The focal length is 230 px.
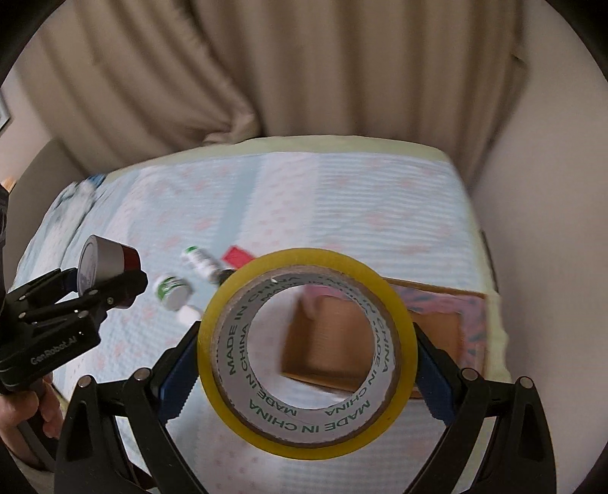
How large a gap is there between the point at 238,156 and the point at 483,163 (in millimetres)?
856

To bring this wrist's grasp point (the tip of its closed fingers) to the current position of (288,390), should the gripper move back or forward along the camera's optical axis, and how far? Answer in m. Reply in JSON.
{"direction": "forward", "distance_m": 0.236}

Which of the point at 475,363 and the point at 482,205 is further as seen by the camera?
the point at 482,205

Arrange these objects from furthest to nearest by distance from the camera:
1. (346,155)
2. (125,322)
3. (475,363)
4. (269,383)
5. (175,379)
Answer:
(346,155) → (125,322) → (269,383) → (475,363) → (175,379)

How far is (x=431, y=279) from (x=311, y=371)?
0.965 ft

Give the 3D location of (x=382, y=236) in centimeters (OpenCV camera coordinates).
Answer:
(16.9, -4.9, 48.2)

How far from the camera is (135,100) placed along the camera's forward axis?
1.938ft

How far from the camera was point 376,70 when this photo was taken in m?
0.51

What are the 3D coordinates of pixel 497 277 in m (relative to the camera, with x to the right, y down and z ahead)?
(0.616, 0.060, 0.551)

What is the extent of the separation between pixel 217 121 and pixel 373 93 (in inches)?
21.68

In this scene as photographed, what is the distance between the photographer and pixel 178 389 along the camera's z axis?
2.73 inches

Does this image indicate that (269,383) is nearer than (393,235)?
Yes

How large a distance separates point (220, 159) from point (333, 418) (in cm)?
78.4

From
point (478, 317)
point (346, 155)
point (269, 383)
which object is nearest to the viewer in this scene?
point (478, 317)

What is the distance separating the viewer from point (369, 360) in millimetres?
368

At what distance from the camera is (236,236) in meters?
0.54

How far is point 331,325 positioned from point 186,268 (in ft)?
1.21

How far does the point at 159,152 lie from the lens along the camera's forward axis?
81.8 cm

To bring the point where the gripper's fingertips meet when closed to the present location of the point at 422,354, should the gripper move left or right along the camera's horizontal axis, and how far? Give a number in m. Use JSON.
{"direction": "right", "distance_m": 0.049}

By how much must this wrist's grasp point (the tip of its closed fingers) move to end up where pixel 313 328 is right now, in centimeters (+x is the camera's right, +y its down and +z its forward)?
(1.5, 9.1, 27.9)

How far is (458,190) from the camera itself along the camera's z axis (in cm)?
51.2

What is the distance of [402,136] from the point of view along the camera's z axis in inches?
28.47

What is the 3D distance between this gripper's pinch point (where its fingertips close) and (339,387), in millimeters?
204

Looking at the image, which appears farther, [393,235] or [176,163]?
[176,163]

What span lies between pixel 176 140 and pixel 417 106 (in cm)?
98.3

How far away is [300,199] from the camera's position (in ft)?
1.85

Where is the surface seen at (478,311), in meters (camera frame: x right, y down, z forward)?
(0.289, 0.087, 0.299)
